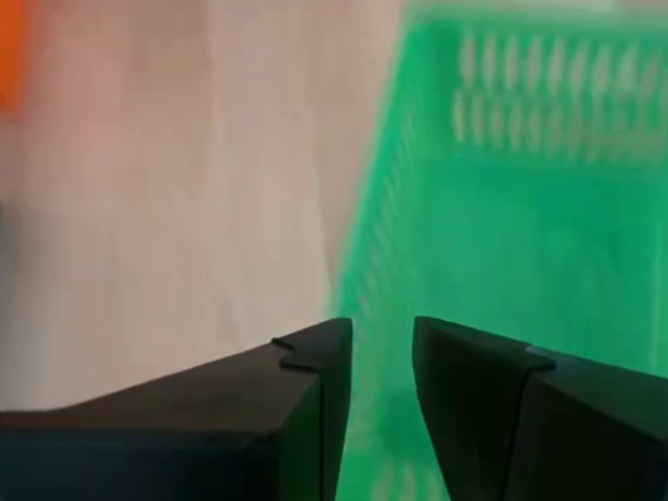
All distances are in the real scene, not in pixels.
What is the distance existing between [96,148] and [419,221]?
0.151 metres

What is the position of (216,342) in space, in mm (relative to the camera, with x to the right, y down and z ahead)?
(-44, 35, 179)

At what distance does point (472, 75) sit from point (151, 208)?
0.139 meters

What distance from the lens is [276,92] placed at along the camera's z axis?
21.7 centimetres

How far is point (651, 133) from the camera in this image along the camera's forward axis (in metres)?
0.169

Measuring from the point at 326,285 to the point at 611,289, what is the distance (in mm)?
102

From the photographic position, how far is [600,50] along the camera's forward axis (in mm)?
150

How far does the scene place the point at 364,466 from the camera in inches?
6.19

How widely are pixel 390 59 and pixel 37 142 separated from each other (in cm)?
17.0

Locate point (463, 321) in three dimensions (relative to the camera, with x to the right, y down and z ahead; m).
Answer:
(0.047, 0.026, 0.172)

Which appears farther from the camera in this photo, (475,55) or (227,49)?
(227,49)

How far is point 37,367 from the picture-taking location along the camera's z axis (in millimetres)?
187

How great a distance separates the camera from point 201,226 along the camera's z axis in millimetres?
198

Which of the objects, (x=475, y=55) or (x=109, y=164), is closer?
(x=475, y=55)

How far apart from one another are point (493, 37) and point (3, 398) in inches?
8.71

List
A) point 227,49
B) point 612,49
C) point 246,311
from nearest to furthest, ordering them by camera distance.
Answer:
point 612,49 < point 246,311 < point 227,49

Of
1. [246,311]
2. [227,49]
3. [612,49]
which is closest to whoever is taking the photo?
[612,49]

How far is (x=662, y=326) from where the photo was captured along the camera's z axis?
16.0 cm

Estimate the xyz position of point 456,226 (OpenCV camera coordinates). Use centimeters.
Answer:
(4.8, -0.9, 18.6)

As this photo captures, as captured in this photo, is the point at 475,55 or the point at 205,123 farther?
the point at 205,123

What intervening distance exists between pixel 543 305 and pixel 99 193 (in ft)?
0.619

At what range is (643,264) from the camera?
16.8 centimetres

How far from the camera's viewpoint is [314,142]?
0.206m
